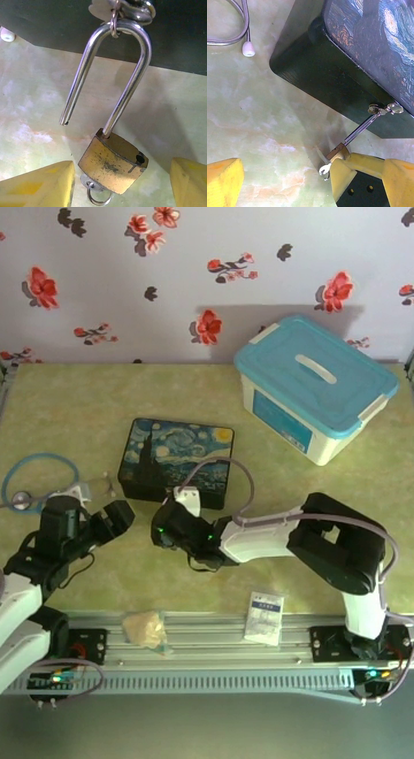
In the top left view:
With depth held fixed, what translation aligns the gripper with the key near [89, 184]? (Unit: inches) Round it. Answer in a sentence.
1 inch to the left and 1 inch down should do it.

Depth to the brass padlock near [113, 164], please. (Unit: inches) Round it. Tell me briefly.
3 inches from the camera.

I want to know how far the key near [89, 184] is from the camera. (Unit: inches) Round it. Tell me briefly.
Maybe 4 inches.

